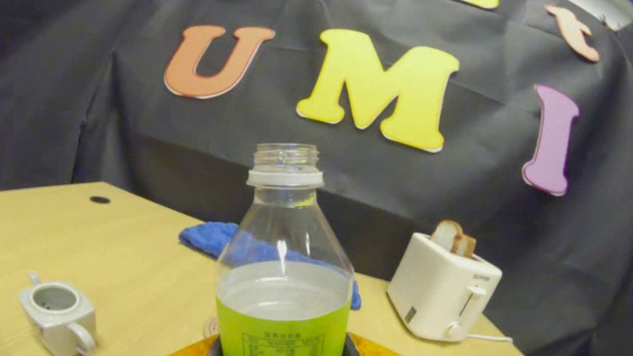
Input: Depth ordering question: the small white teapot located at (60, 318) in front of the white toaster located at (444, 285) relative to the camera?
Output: Yes.
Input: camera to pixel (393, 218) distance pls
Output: About 59.6 cm.
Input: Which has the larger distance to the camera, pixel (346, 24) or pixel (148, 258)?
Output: Pixel (346, 24).
